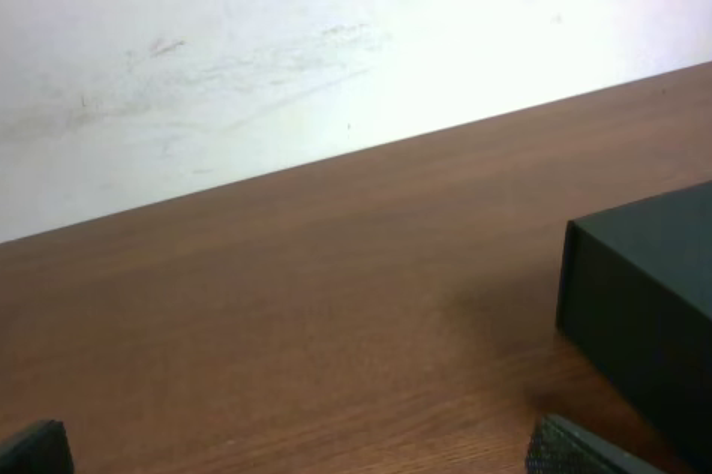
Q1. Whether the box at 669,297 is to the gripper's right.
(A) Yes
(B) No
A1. A

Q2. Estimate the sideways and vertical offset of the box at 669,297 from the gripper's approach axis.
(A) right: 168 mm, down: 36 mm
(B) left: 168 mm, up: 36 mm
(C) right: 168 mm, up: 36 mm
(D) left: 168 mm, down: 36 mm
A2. A

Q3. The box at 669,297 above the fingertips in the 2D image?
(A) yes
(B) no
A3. A

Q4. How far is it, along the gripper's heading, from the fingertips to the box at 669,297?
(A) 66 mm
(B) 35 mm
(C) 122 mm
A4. C

